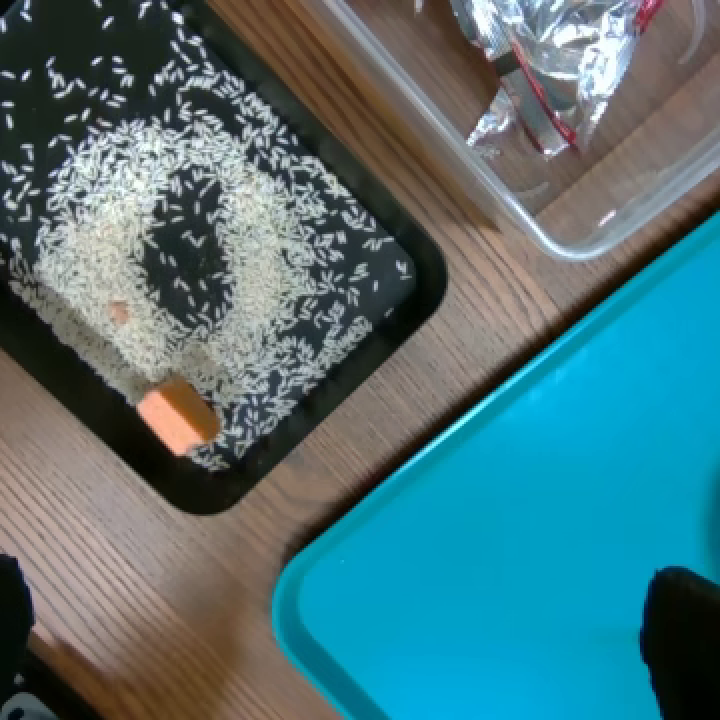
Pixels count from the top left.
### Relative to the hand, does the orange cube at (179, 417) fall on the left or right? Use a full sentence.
Horizontally, the orange cube at (179, 417) is offset from the gripper to the left.

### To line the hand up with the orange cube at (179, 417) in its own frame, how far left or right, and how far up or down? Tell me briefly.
Go 7.9 cm to the left and 9.5 cm down.

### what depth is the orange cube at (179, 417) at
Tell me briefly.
The depth of the orange cube at (179, 417) is 32.3 cm.

